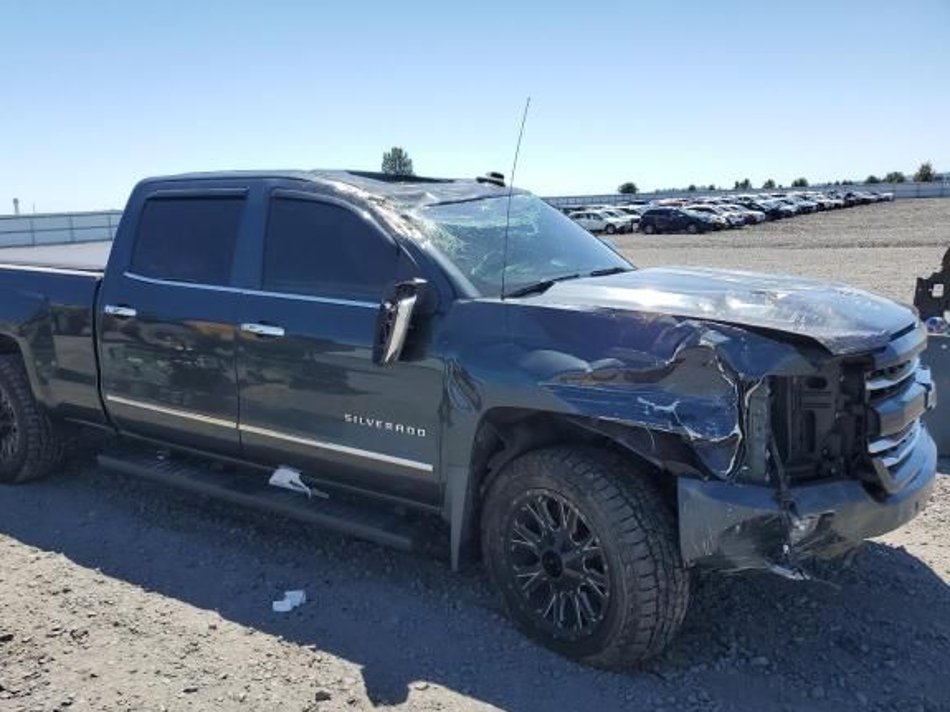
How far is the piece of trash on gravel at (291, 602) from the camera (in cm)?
415.6
